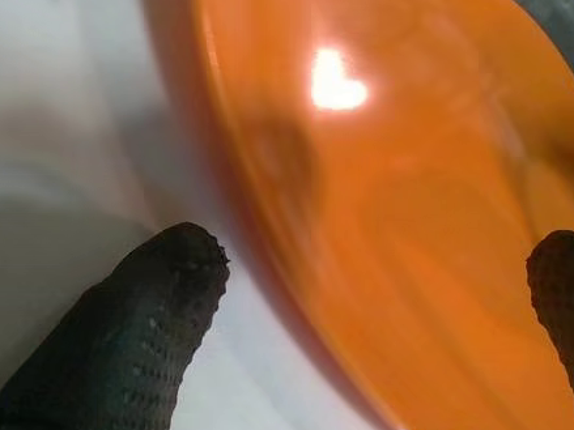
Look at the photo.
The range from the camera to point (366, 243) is 0.152 meters.
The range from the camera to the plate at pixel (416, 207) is 0.177 meters.
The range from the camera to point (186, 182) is 0.122 meters.
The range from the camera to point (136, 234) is 0.112 meters.
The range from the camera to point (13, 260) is 0.095 meters.
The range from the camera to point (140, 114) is 0.122 meters.
